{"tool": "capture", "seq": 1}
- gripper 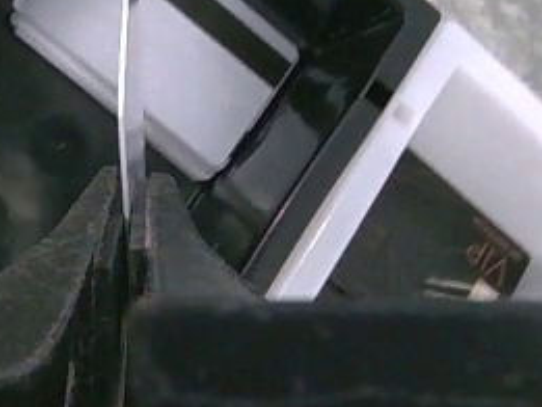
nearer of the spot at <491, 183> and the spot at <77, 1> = the spot at <77, 1>
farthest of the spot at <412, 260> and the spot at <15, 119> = the spot at <412, 260>
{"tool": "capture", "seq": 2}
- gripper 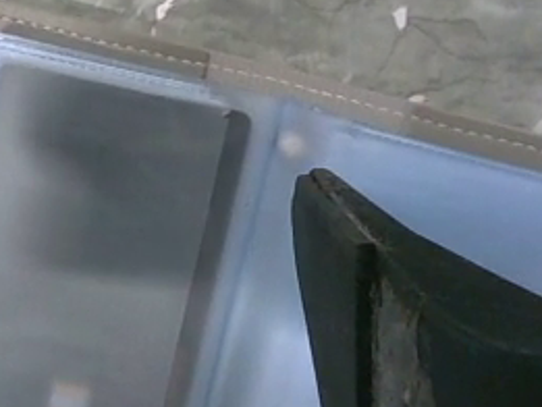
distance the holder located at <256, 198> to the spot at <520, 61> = 6.1 cm
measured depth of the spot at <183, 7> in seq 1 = 27.5 cm
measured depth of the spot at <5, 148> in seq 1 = 26.5 cm
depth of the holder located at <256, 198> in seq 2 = 17.6 cm
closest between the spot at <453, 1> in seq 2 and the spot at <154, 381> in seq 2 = the spot at <453, 1> in seq 2
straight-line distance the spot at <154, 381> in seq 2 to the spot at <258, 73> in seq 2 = 7.5 cm
